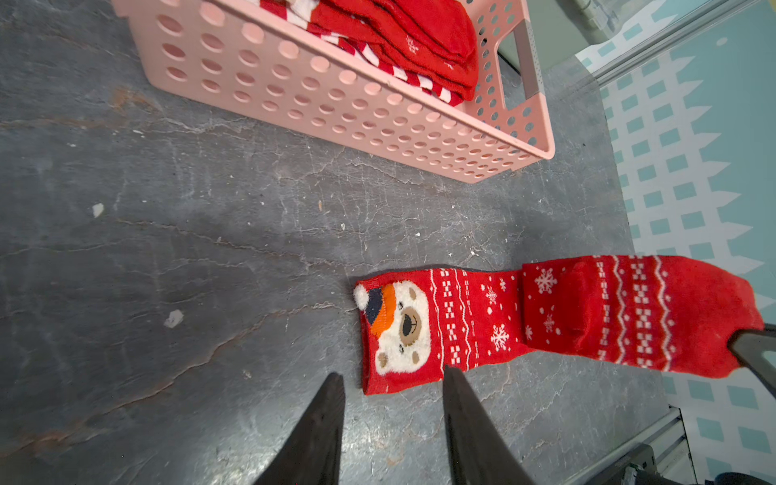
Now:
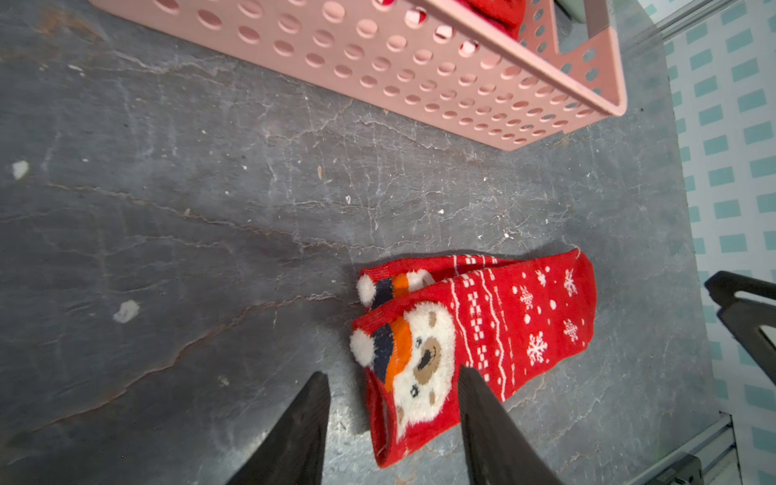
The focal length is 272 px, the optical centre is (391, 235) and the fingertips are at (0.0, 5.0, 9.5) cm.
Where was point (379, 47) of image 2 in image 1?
[368, 115]
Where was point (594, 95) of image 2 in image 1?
[527, 145]
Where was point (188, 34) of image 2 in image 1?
[222, 104]
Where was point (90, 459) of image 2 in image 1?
[146, 437]
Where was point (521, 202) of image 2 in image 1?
[484, 225]
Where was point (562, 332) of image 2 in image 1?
[522, 333]
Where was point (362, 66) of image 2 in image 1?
[354, 126]
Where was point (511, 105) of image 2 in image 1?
[468, 152]
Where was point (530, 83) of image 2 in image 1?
[479, 137]
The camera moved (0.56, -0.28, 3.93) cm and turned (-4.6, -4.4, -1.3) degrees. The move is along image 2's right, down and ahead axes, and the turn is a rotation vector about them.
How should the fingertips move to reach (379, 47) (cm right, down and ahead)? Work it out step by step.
Match in image 1: (368, 115)
Lens distortion: small
Corrected for the turn = (368, 115) rotated by (4.6, 4.4, 1.3) degrees = (392, 88)
Shift in y = 88 - 47 = 41 px
Pixels from centre = 88 - 235 = -147 px
Depth = (focal length * move down - pixels from centre * move ahead) / shift = (272 * (-0.28) - (-147) * 3.93) / 41 = (-76.16 - (-577.71)) / 41 = 501.55 / 41 = 12.2 cm
Right of the camera ≈ -0.5 cm
Down from the camera ≈ -7.9 cm
Offset = (right, down, depth) - fingertips = (-0.5, -7.9, 12.2) - (0.0, 5.0, 9.5) = (-0.5, -12.9, 2.7) cm
Would closing now pinch that exact spot? no
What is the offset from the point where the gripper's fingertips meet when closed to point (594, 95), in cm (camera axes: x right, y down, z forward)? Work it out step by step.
Match in image 1: (527, 145)
Lens distortion: small
Corrected for the turn = (527, 145) rotated by (4.6, 4.4, 1.3) degrees = (561, 119)
Shift in x = 561 - 594 = -33 px
Pixels from centre = 561 - 391 = 170 px
Depth = (focal length * move right - pixels from centre * move ahead) / shift = (272 * 0.56 - 170 * 3.93) / (-33) = (152.32 - 668.1) / (-33) = -515.78 / (-33) = 15.6 cm
Right of the camera ≈ 11.6 cm
Down from the camera ≈ -7.5 cm
Offset = (right, down, depth) - fingertips = (11.6, -7.5, 15.6) - (0.0, 5.0, 9.5) = (11.6, -12.5, 6.1) cm
Would closing now pinch that exact spot? no
